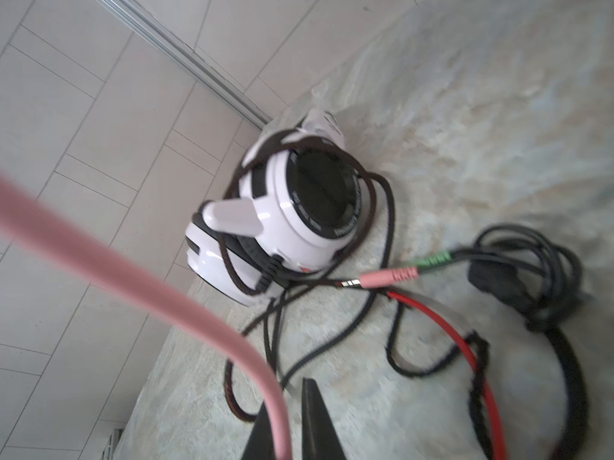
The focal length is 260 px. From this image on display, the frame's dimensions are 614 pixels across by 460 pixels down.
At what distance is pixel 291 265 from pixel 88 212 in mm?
527

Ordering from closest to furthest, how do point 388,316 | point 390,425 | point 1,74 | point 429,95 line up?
point 390,425 < point 388,316 < point 429,95 < point 1,74

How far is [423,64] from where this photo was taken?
0.244m

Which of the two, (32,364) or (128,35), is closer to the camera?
(32,364)

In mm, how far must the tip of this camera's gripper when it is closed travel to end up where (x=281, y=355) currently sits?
129

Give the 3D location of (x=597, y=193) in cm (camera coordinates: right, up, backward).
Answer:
(11.6, 1.4, -11.4)

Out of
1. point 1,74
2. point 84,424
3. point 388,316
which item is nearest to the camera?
point 388,316

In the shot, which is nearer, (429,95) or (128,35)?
(429,95)

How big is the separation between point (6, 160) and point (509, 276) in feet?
2.279

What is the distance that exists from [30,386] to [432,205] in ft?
2.321

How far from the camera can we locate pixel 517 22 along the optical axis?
18.6 centimetres

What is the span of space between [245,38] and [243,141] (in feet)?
0.696

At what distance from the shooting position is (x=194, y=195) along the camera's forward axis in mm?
589

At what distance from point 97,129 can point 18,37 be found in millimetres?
163

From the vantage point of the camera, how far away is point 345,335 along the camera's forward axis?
0.159 metres

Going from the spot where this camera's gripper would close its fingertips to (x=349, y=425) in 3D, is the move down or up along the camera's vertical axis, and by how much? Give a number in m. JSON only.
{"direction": "down", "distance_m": 0.047}

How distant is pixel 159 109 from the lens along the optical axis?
21.69 inches

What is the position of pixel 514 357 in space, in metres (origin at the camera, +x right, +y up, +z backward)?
(0.083, -0.048, -0.107)

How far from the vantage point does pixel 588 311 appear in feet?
0.323

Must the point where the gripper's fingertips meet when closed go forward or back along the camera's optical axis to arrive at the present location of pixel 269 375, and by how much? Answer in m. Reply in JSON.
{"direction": "back", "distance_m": 0.021}

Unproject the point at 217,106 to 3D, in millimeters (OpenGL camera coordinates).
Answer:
(-215, 270, -616)

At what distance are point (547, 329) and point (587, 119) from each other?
3.72 inches

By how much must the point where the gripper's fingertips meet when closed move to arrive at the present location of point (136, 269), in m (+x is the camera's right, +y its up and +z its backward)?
(-0.026, 0.050, 0.043)

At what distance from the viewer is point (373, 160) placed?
23.5cm

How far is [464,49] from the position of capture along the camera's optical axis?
0.213 m

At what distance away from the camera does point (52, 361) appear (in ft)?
1.466
